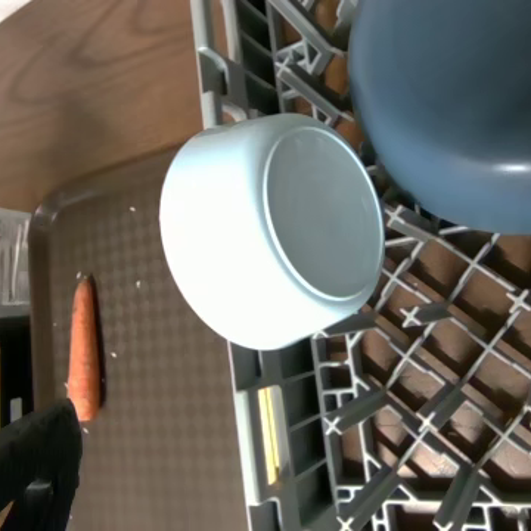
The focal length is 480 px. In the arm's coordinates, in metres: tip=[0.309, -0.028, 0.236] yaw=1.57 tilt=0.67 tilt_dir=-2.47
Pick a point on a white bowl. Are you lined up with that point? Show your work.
White bowl: pixel (269, 211)
Spot straight below the gripper: (481, 346)
Error right in the image: about -0.057 m
Error up in the image: about 0.062 m
Image right, in the arm's axes = (cos(yaw), sin(yaw)) = (cos(1.57), sin(1.57)) = (0.001, 1.000)
Image up, in the arm's axes = (-sin(yaw), cos(yaw)) = (-1.000, 0.001)
Move = error right * image right + error up * image up = -0.057 * (0.001, 1.000) + 0.062 * (-1.000, 0.001) = (-0.062, -0.057) m
Goal = tip + move = (0.309, -0.028) + (-0.062, -0.057) = (0.247, -0.085) m
Distance to move = sqrt((-0.062)^2 + (-0.057)^2) = 0.084 m
Lined up (within 0.02 m)? 0.084 >= 0.02, so no
